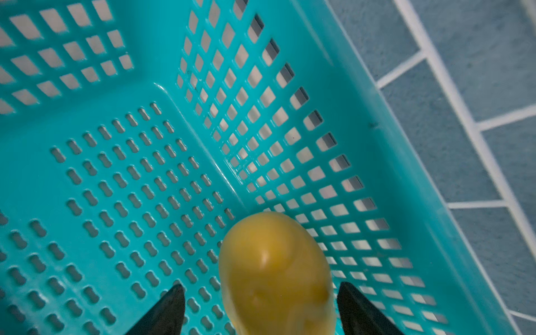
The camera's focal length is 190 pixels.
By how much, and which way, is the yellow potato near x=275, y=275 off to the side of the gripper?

right by 8 millimeters

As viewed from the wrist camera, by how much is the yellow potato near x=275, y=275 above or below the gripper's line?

up by 11 millimeters

